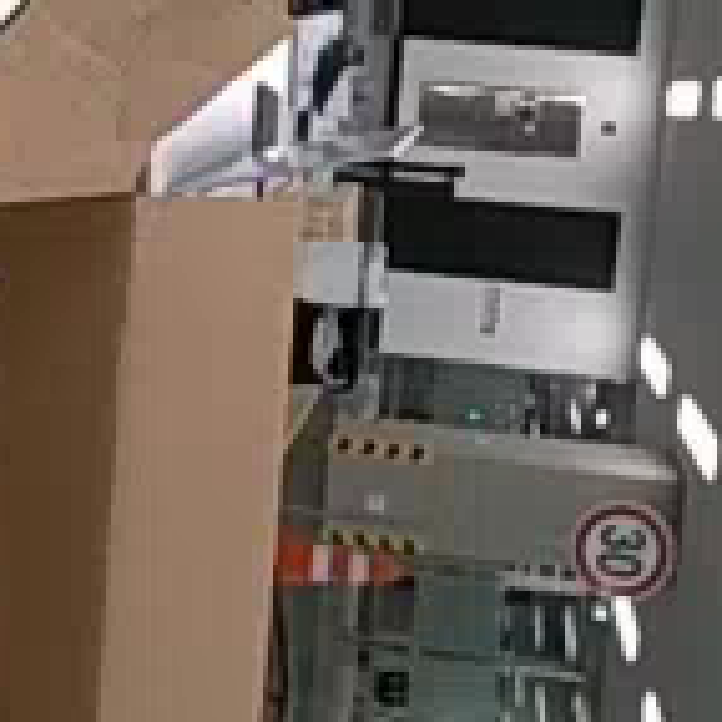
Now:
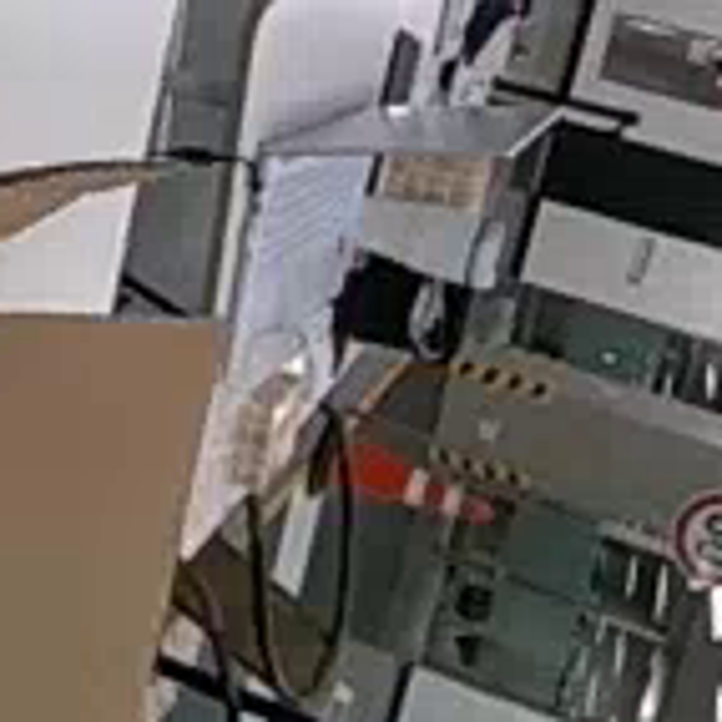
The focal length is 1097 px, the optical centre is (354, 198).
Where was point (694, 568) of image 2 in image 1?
[598, 582]
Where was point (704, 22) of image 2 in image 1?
[503, 76]
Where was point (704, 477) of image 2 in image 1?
[589, 499]
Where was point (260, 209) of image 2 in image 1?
hidden
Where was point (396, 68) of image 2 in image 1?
[261, 119]
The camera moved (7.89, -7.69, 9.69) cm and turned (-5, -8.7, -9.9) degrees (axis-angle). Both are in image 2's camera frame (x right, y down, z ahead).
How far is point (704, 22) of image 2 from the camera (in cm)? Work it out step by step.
Same point in image 1: (503, 76)
Lens distortion: small
Without the rotation = (503, 76) rotated by (5, 8.7, 9.9) degrees = (708, 16)
Disparity in y = 16 - 22 = -6 px, too small to triangulate
Depth ≈ 991.0 cm
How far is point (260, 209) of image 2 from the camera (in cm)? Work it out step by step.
Same point in image 1: hidden, so can't triangulate
Depth ≈ 103.4 cm
